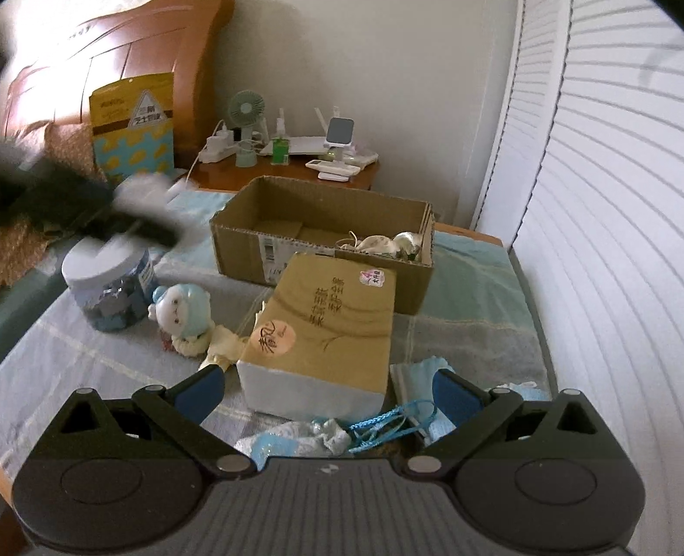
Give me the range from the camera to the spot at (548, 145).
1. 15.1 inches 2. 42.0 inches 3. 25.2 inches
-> 1
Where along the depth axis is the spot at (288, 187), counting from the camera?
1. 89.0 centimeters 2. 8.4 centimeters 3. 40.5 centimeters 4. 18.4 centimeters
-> 3
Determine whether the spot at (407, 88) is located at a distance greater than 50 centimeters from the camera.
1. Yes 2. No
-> 1
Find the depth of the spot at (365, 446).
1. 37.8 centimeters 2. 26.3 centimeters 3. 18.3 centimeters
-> 3
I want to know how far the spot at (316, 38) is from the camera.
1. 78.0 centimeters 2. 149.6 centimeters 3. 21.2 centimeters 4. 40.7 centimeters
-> 1
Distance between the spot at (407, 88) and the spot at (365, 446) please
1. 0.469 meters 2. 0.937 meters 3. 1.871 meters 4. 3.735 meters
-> 2
